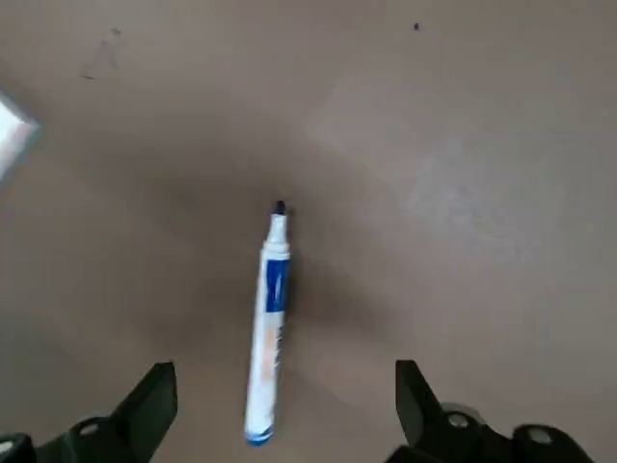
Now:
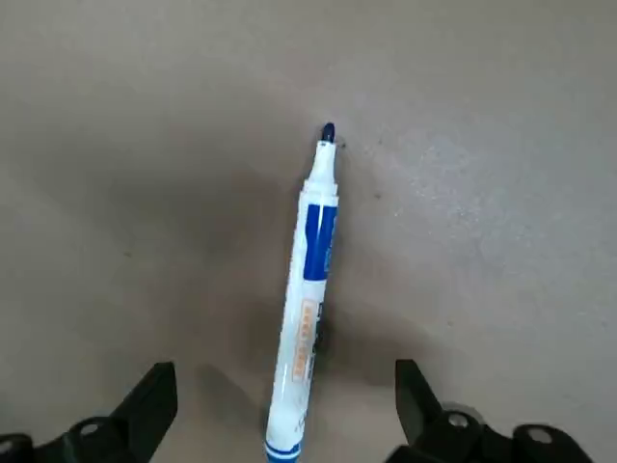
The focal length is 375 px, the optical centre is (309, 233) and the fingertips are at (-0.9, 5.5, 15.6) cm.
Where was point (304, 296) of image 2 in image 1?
[267, 324]
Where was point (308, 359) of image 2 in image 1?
[273, 367]
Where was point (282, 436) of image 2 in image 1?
[257, 424]
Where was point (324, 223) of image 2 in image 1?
[280, 272]
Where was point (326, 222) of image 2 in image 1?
[281, 271]
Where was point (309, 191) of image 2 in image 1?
[268, 249]
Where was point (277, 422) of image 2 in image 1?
[252, 414]
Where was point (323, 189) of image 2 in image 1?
[278, 248]
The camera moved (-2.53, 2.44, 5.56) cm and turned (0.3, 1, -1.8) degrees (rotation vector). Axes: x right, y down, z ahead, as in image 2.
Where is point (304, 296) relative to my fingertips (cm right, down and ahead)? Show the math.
In image 1: (267, 324)
Lens distortion: small
Corrected for the turn = (267, 324) rotated by (-0.3, -1, 1.8) degrees = (257, 325)
Shift in x = 257 - 304 = -47 px
Pixels from centre = 257 - 309 = -52 px
Depth = (focal length * move right - pixels from centre * move ahead) / shift = (375 * (-2.53) - (-52) * 5.56) / (-47) = (-948.75 - (-289.12)) / (-47) = -659.63 / (-47) = 14.0 cm
Right of the camera = (x - centre x) * depth / focal length = (304 - 309) * 14.0 / 375 = -0.2 cm
Down from the camera = (y - centre y) * depth / focal length = (296 - 233) * 14.0 / 375 = 2.4 cm
Offset = (right, down, depth) - fingertips = (-0.2, 2.4, 14.0) - (-0.9, 5.5, 15.6) = (0.7, -3.1, -1.6) cm
Is that point where the fingertips would close? no
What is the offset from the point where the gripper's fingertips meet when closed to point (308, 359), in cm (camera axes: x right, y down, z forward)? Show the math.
In image 1: (273, 367)
Lens distortion: small
Corrected for the turn = (273, 367) rotated by (-0.3, -1, 1.8) degrees = (262, 368)
Shift in x = 262 - 308 = -46 px
Pixels from centre = 262 - 309 = -47 px
Depth = (focal length * move right - pixels from centre * move ahead) / shift = (375 * (-2.53) - (-47) * 5.56) / (-46) = (-948.75 - (-261.32)) / (-46) = -687.43 / (-46) = 14.9 cm
Right of the camera = (x - centre x) * depth / focal length = (308 - 309) * 14.9 / 375 = 0.0 cm
Down from the camera = (y - centre y) * depth / focal length = (359 - 233) * 14.9 / 375 = 5.0 cm
Offset = (right, down, depth) - fingertips = (0.0, 5.0, 14.9) - (-0.9, 5.5, 15.6) = (0.9, -0.5, -0.7) cm
Is that point where the fingertips would close? yes
